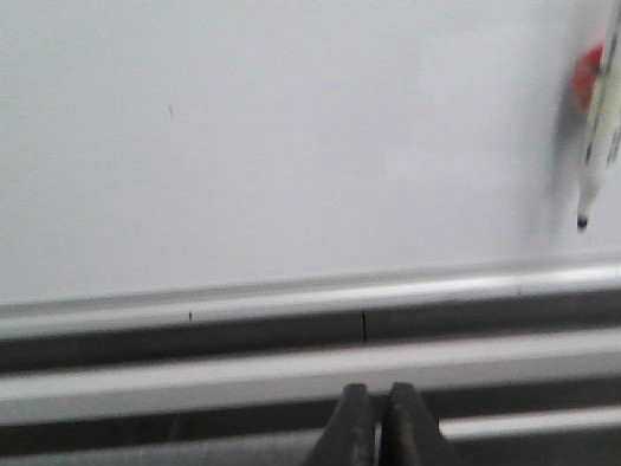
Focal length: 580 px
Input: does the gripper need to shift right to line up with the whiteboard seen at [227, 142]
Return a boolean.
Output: False
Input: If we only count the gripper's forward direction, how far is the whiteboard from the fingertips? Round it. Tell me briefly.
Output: About 16 cm.
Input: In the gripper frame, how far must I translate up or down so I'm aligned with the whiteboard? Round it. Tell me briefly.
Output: Move 3 cm up.
